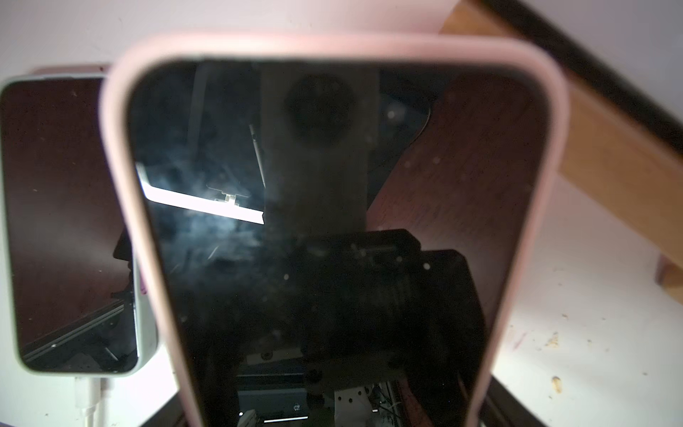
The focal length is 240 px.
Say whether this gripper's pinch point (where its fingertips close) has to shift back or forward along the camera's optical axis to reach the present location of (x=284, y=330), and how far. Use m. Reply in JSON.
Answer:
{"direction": "back", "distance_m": 0.036}

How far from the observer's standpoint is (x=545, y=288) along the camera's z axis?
131 millimetres

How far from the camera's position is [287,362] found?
62 mm

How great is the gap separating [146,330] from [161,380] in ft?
0.103

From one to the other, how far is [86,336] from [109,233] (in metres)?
0.055

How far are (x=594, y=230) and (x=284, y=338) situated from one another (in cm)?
16.7

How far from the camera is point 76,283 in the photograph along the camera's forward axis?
12.9 centimetres

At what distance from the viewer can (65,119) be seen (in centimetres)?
12.3

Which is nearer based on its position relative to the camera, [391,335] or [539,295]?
[391,335]

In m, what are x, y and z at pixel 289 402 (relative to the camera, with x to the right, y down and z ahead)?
(-0.013, 0.049, 0.066)

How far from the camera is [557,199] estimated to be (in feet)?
0.420

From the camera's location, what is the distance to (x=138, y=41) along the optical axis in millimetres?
131

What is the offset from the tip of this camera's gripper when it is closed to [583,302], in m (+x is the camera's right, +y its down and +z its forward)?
(0.134, -0.004, 0.035)

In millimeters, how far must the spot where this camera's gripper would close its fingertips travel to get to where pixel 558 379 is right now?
133

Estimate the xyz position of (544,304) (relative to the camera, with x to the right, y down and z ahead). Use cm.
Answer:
(11.4, 4.8, 13.1)

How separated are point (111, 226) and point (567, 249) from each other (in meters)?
0.244

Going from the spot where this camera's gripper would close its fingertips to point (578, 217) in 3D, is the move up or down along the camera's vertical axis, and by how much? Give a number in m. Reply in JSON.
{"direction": "up", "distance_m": 0.047}

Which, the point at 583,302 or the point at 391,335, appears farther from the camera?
the point at 583,302

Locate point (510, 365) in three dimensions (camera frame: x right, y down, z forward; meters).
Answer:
(0.096, 0.080, 0.133)

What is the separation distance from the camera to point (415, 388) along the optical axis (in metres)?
0.068

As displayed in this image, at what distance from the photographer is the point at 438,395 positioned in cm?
6.2

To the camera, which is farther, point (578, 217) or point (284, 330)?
point (578, 217)

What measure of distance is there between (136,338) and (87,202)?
0.239 ft

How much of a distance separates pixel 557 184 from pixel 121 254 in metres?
0.235

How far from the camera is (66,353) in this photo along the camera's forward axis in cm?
13.2
